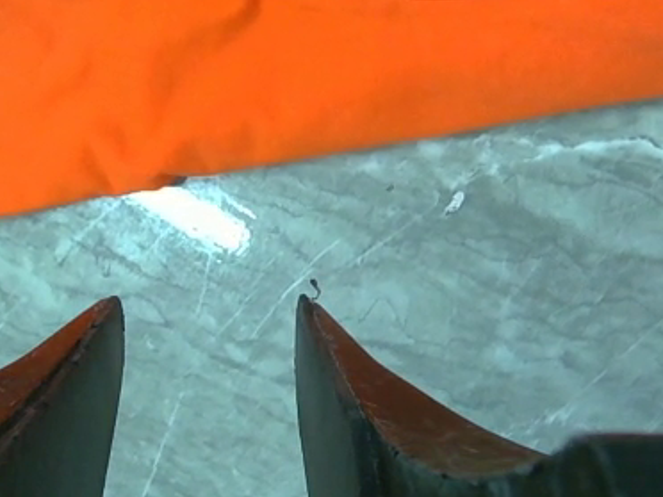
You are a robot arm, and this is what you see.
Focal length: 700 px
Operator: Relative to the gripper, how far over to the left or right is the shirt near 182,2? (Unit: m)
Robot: left by 0.012m
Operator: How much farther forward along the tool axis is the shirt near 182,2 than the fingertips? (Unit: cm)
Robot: approximately 12.6cm
